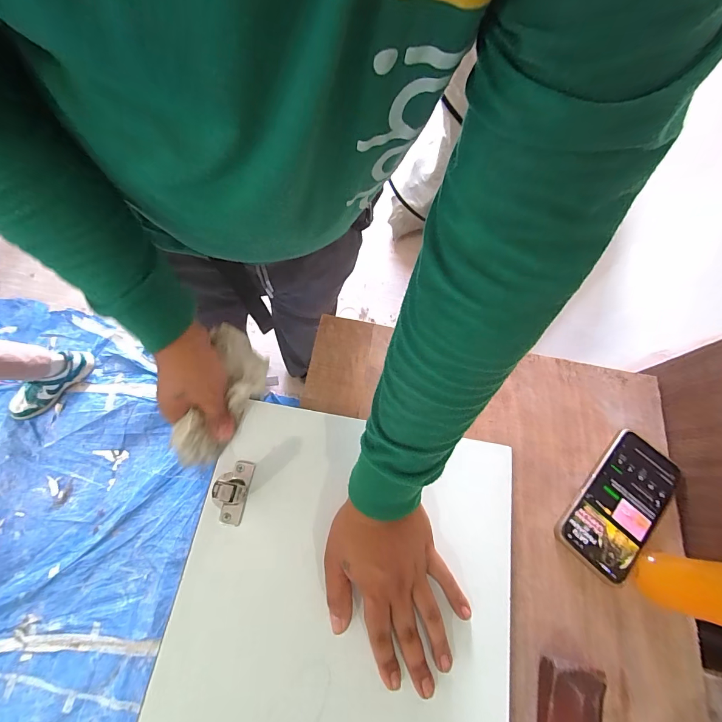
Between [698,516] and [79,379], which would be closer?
[698,516]

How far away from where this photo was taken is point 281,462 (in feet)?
1.278

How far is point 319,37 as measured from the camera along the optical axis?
15.5 centimetres

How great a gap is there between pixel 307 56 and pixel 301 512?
0.365m

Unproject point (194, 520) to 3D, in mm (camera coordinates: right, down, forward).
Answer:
(-487, 465, 1047)

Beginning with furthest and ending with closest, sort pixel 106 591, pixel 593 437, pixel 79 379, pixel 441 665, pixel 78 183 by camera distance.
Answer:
pixel 79 379, pixel 106 591, pixel 593 437, pixel 441 665, pixel 78 183

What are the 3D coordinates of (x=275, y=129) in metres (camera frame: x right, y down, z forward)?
(-0.048, -0.130, 0.202)

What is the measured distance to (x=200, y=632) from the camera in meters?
0.332

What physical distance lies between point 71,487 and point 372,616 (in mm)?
1133

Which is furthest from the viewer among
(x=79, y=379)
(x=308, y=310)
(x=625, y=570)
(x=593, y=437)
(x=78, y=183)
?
(x=79, y=379)

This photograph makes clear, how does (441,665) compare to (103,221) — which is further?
(441,665)

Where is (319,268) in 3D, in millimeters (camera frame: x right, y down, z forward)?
(-65, -147, 569)

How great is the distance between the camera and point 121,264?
0.304 meters

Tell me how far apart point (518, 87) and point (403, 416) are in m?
0.213

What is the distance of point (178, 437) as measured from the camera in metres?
0.363

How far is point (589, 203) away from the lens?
188 mm

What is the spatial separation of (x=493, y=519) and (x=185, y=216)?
0.414m

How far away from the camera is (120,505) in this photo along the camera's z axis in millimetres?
1047

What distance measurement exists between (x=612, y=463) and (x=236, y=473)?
1.414ft

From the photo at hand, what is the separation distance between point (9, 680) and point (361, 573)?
122.4 centimetres

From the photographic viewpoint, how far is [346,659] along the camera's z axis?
32.9cm

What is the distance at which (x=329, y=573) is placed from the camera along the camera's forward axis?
0.332 meters

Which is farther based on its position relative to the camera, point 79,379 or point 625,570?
point 79,379
